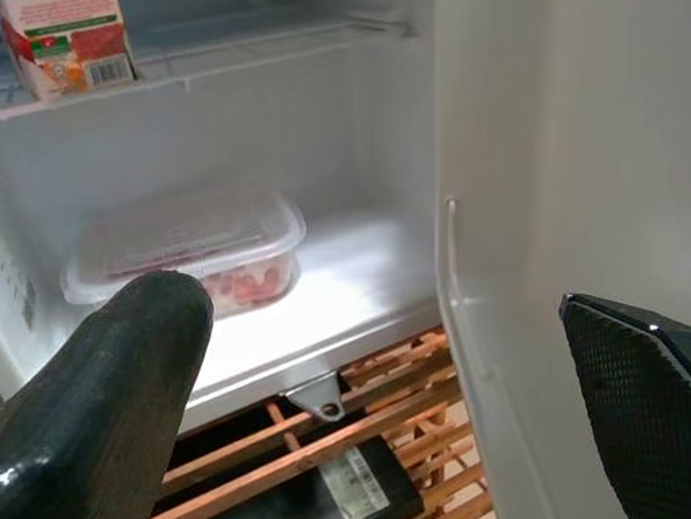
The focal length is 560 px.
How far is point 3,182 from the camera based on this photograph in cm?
42.3

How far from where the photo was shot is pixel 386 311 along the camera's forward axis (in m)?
0.449

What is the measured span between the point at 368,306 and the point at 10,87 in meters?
0.306

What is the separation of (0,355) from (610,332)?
13.08 inches

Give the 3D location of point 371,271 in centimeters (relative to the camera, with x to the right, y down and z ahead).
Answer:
(2.3, 1.0, 49.4)

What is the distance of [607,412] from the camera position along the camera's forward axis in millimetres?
89

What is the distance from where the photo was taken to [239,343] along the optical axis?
1.413 ft

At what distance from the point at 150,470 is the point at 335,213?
509 millimetres

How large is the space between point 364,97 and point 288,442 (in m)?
0.330

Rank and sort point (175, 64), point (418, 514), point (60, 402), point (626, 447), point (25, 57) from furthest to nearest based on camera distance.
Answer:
1. point (418, 514)
2. point (175, 64)
3. point (25, 57)
4. point (626, 447)
5. point (60, 402)

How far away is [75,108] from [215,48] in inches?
4.81

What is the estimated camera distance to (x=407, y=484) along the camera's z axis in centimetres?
52.3

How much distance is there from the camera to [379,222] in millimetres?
560

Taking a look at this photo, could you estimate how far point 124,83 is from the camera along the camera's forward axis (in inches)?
15.02

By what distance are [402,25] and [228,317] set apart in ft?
0.925

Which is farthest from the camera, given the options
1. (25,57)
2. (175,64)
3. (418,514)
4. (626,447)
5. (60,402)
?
(418,514)

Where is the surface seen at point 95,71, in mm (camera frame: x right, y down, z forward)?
(-169, -127, 366)

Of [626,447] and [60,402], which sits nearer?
[60,402]

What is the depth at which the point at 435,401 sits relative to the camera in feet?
1.392

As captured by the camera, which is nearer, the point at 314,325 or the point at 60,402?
the point at 60,402

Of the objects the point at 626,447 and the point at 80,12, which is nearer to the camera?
the point at 626,447

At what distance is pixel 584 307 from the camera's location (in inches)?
3.82

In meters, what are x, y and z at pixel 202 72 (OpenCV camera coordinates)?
(-0.102, -0.133, 0.389)
